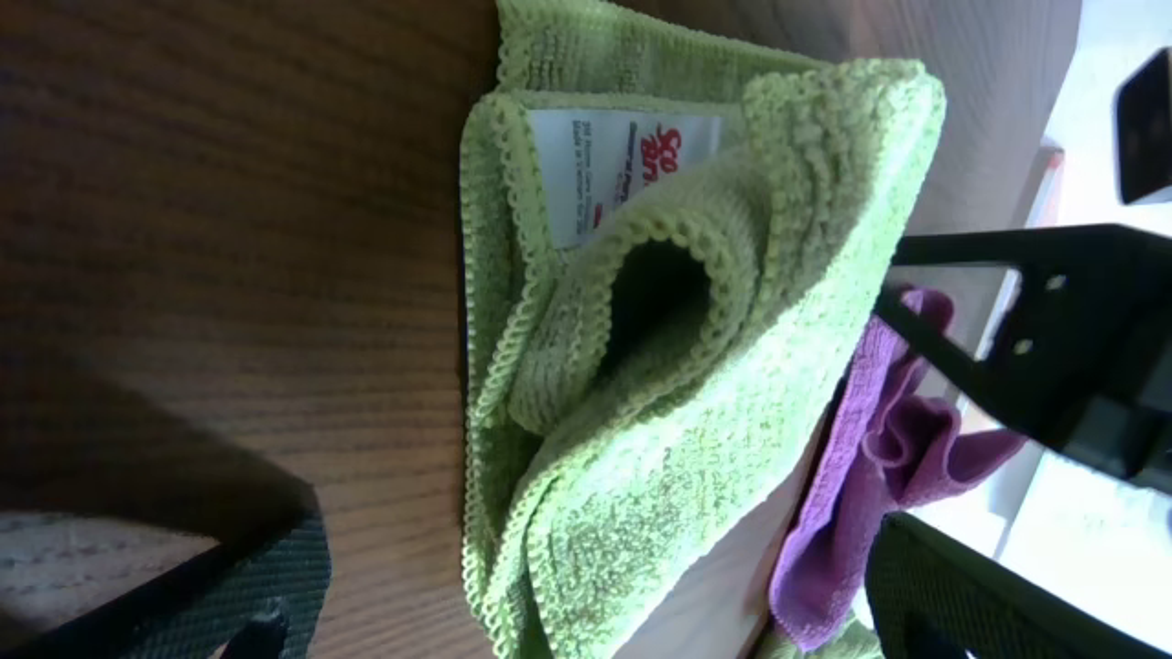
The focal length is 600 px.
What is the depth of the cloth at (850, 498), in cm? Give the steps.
True size ≈ 16.7 cm
Endpoints: (770, 597), (932, 399)
Apparent size = √((932 − 770)² + (597 − 399)²) = 256 px
Distance from the camera = focal length × true size ÷ apparent size = 600 × 16.7 ÷ 256 = 39.1 cm
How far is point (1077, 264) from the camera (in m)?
0.170
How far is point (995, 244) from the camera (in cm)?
18.5
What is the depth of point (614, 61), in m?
0.109
